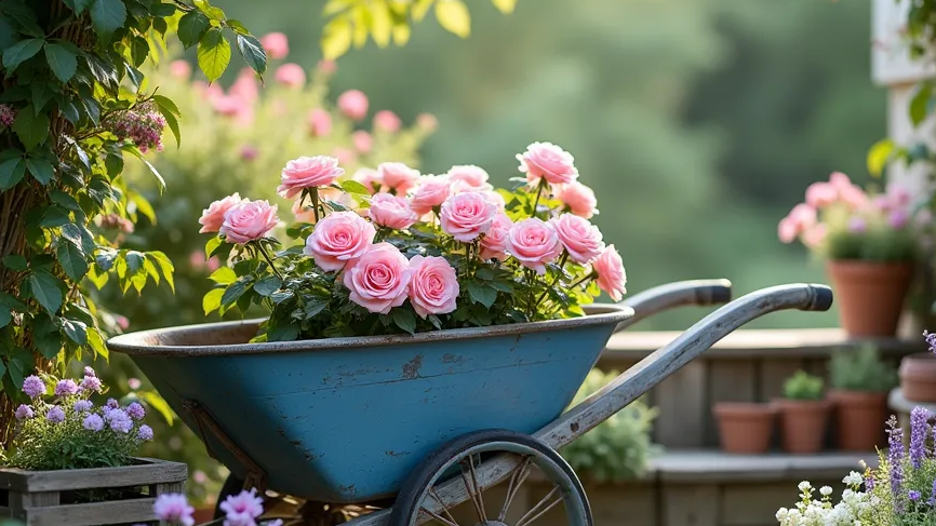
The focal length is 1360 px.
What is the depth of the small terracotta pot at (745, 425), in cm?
421.1
